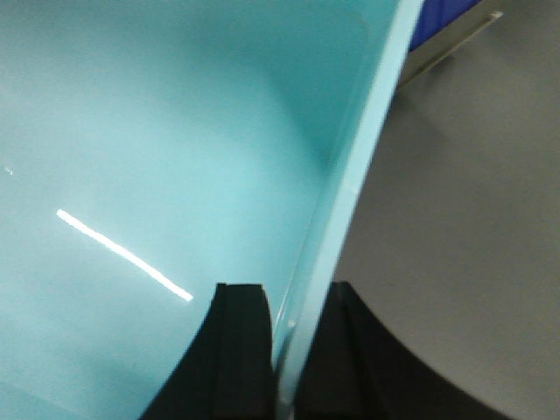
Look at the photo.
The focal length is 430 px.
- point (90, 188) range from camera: 19.7 centimetres
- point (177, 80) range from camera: 19.8 centimetres
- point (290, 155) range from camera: 20.0 centimetres
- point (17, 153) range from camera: 19.9 centimetres
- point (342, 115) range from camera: 19.9 centimetres
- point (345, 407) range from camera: 7.2 centimetres
